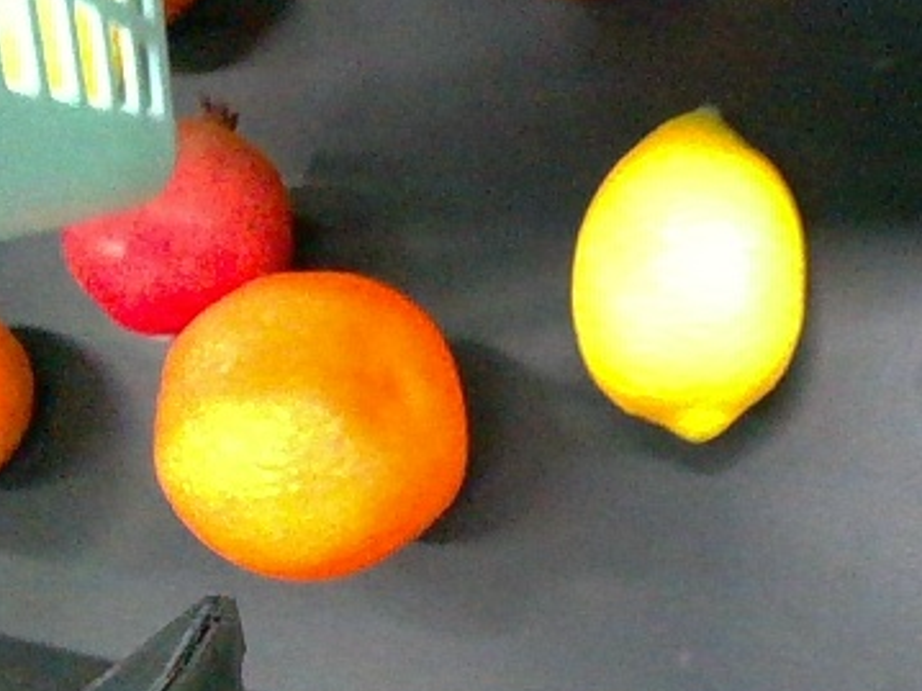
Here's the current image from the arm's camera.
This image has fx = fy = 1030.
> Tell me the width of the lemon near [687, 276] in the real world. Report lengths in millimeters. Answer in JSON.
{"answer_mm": 75}
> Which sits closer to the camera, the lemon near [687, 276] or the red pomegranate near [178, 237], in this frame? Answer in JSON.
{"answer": "lemon"}
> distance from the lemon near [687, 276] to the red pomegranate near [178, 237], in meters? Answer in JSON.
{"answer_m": 0.170}
